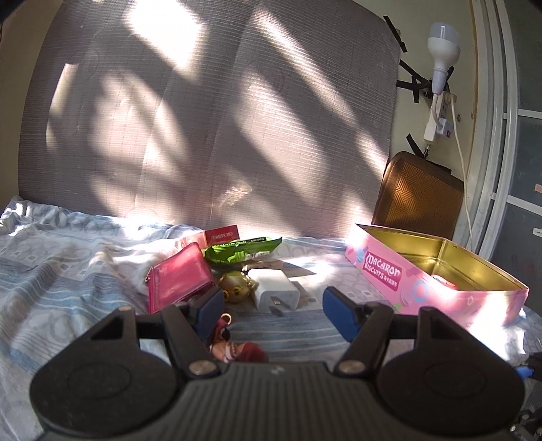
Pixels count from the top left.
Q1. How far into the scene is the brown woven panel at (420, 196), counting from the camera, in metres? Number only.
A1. 0.556

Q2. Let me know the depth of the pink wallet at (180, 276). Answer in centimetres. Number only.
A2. 23.7

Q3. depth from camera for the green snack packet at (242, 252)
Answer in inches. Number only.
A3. 11.4

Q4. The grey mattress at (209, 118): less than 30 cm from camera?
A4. no

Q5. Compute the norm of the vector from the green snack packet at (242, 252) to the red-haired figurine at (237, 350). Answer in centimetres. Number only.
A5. 13.5

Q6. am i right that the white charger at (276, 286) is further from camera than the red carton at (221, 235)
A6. no

